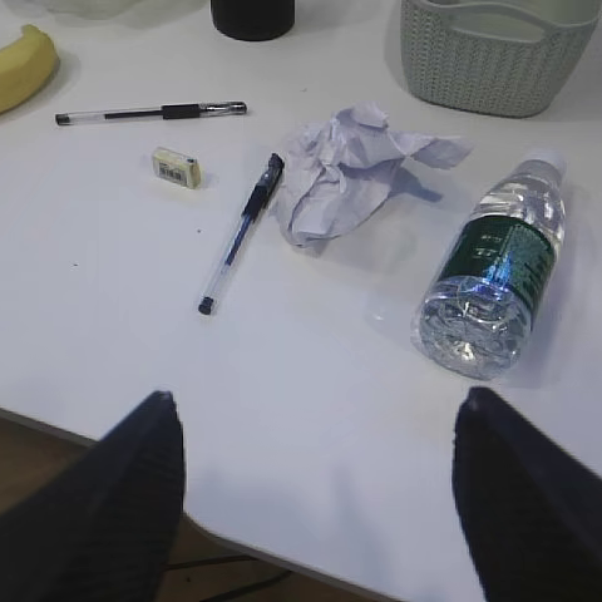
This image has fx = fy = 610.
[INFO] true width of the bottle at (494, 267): 5.8 centimetres.
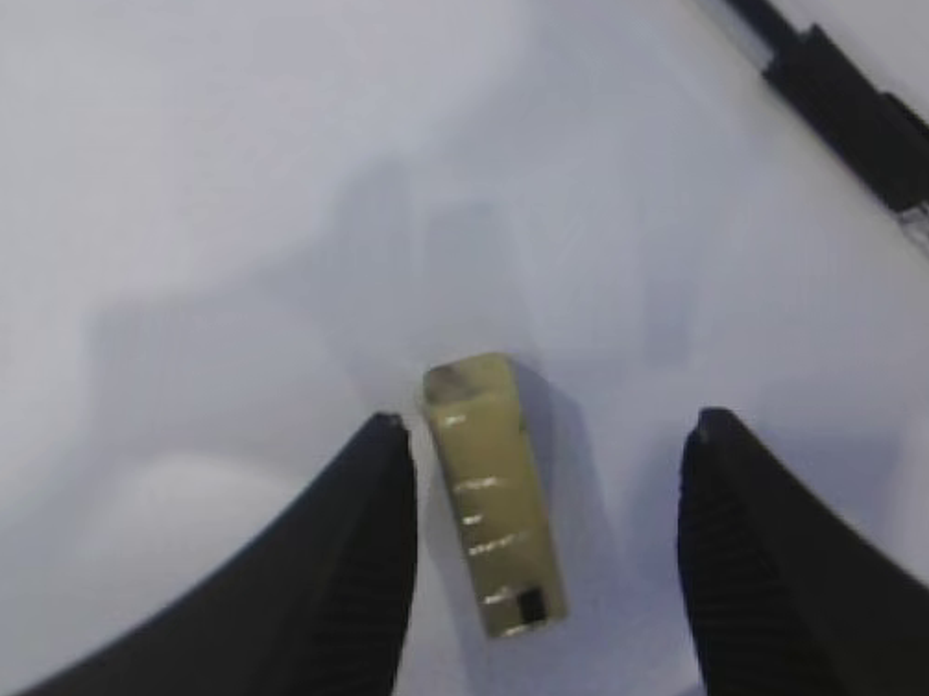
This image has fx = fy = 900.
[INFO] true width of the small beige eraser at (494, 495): 1.2 centimetres.
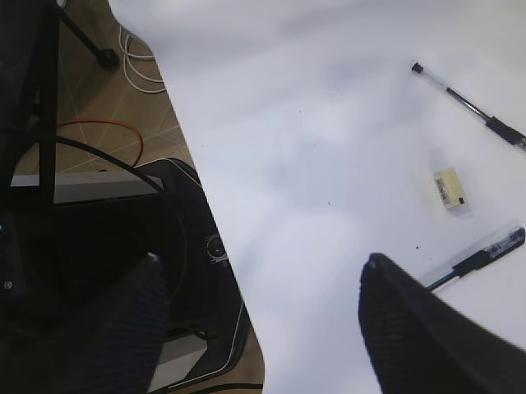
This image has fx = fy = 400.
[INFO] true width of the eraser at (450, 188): 2.1 centimetres.
